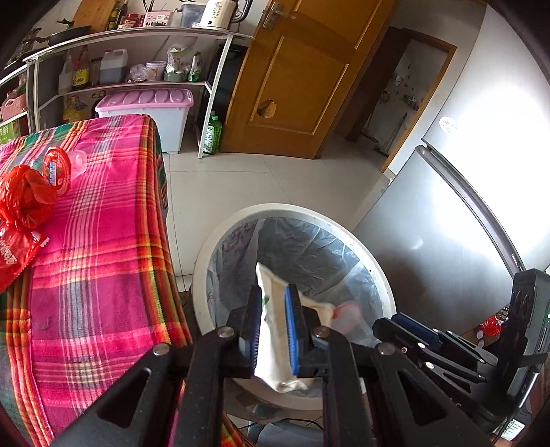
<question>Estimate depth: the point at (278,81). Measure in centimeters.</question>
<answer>96.0 cm</answer>
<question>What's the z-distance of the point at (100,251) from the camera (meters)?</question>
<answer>0.112 m</answer>
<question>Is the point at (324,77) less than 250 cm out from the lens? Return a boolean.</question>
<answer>true</answer>
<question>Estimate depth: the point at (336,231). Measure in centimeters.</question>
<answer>29.2 cm</answer>
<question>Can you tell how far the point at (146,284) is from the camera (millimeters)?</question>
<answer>115 mm</answer>
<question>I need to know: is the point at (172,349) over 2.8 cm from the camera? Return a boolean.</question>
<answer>true</answer>
